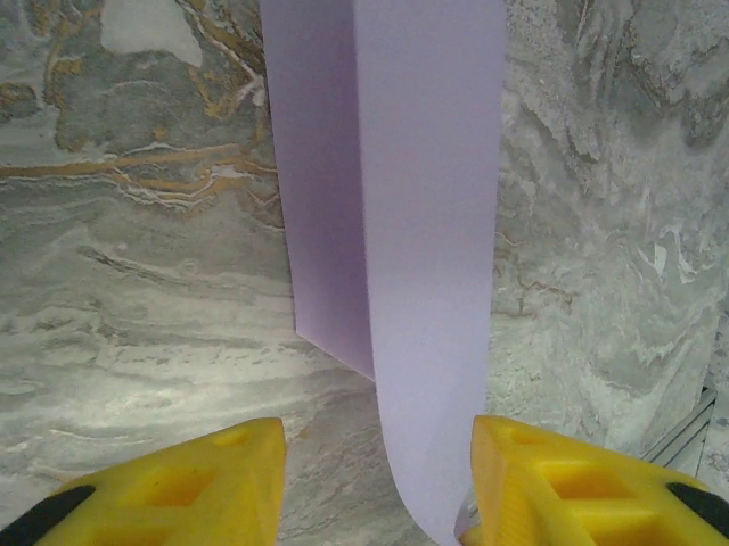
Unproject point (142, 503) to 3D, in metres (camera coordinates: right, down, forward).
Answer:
(-0.034, 0.034, 0.065)

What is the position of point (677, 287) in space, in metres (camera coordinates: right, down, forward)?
(0.265, 0.012, 0.381)

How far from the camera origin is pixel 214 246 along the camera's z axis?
0.121 meters

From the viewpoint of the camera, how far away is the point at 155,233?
11.1 cm

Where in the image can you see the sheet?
(427, 228)

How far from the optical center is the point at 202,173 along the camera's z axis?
115 mm

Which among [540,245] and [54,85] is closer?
[54,85]

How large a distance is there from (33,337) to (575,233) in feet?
0.795

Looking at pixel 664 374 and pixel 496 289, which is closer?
pixel 496 289

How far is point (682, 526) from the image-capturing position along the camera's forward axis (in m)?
0.054

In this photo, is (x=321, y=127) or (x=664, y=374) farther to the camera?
(x=664, y=374)

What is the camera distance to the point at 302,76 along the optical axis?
10.5 centimetres

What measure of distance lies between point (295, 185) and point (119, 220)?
44 millimetres

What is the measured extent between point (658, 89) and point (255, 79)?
0.268 metres

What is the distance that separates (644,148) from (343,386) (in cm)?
24.8

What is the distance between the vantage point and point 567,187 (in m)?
0.230

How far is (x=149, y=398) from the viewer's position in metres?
0.119

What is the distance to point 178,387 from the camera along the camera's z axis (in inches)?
4.85
